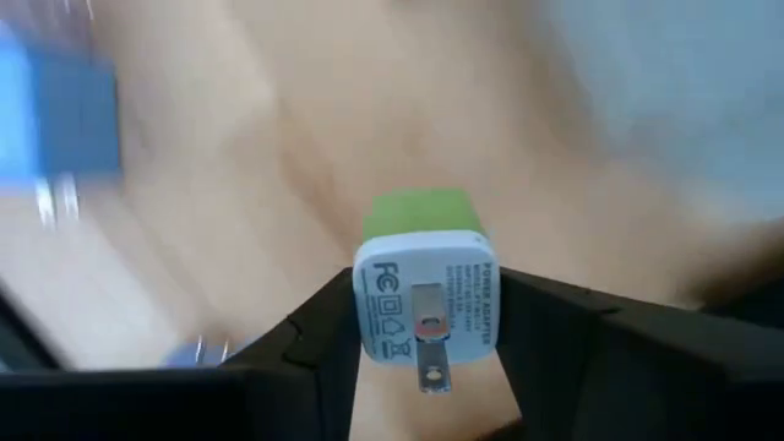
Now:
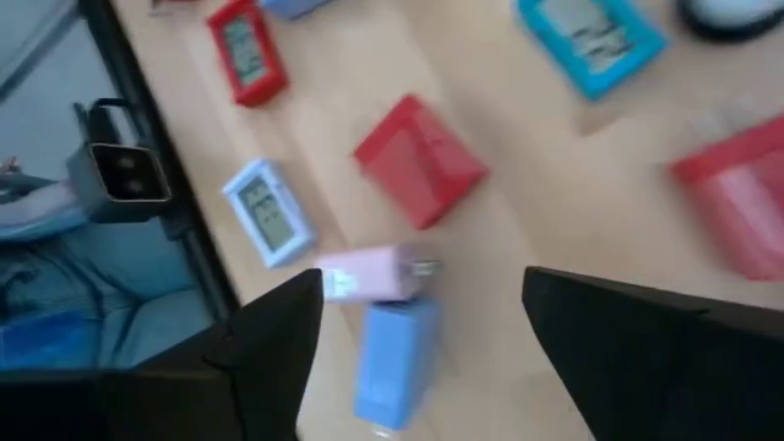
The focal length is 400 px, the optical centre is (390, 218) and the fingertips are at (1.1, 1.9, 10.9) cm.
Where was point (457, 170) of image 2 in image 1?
out of view
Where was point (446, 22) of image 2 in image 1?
out of view
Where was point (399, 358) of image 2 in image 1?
[24, 115]
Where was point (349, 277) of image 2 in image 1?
out of view
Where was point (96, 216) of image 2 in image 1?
out of view
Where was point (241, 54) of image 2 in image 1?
out of view
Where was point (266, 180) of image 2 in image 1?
out of view
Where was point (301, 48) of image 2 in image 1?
out of view
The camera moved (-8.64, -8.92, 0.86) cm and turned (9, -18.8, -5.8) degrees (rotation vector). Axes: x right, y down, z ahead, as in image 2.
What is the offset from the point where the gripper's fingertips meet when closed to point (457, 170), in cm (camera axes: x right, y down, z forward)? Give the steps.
Same point in image 1: out of view, so can't triangulate
Depth ≈ 19.3 cm
Right of the camera = (x - centre x) * depth / focal length = (457 - 390) * 19.3 / 400 = 3.2 cm
Down from the camera = (y - centre y) * depth / focal length = (170 - 218) * 19.3 / 400 = -2.3 cm
From the fingertips = (right, down, depth) - fingertips = (3.2, -2.3, 19.3) - (1.1, 1.9, 10.9) = (2.1, -4.2, 8.4) cm
If I closed now, would that point be between the fingertips? no
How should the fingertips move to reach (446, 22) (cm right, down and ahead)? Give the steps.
Same point in image 1: out of view, so can't triangulate
Depth ≈ 22.0 cm
Right of the camera = (x - centre x) * depth / focal length = (446 - 390) * 22.0 / 400 = 3.1 cm
Down from the camera = (y - centre y) * depth / focal length = (22 - 218) * 22.0 / 400 = -10.8 cm
From the fingertips = (right, down, depth) - fingertips = (3.1, -10.8, 22.0) - (1.1, 1.9, 10.9) = (2.0, -12.7, 11.1) cm
If I closed now, would that point be between the fingertips? no
